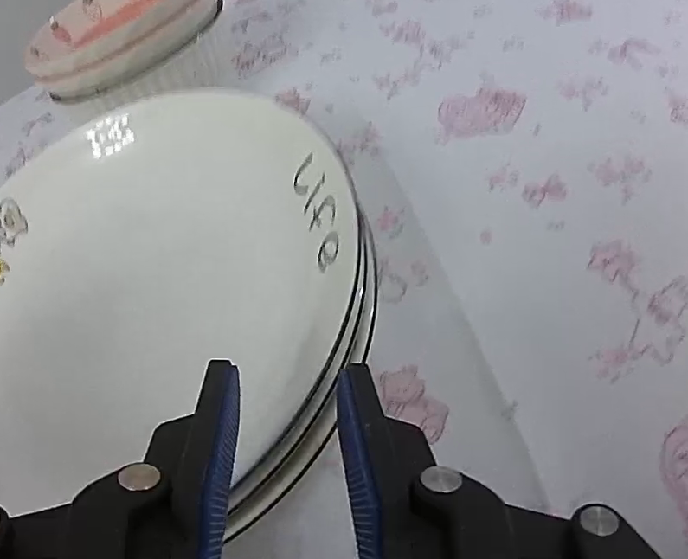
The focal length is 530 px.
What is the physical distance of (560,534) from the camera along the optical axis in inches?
2.91

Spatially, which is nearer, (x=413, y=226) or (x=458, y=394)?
(x=458, y=394)

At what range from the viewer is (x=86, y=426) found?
0.17m

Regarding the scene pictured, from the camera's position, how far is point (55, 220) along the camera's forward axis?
0.22 meters

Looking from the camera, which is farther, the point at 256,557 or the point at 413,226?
the point at 413,226

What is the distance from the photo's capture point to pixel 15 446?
0.521ft

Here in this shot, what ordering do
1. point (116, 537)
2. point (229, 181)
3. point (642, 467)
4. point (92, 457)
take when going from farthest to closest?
point (229, 181)
point (92, 457)
point (642, 467)
point (116, 537)

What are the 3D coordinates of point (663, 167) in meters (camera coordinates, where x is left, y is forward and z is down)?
(-0.140, 0.197, -0.045)

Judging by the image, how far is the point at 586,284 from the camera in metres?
0.18

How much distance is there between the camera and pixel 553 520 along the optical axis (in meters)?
0.08

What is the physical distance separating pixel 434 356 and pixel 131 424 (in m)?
0.11

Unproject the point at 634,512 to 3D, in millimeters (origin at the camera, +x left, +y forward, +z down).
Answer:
(-87, 130, 69)

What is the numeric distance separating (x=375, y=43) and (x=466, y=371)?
22.0 cm

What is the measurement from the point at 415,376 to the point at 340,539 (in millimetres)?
59

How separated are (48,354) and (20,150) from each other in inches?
10.06

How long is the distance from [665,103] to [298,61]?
21.8 centimetres

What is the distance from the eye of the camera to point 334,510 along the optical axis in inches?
6.20

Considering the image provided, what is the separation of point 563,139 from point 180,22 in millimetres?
190

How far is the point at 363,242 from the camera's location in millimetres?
139

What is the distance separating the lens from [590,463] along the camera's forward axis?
0.14 meters

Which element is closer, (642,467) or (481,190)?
(642,467)

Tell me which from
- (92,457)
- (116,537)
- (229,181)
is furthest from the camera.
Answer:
(229,181)

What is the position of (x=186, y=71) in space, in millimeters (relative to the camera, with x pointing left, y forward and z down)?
(79, 250, -107)
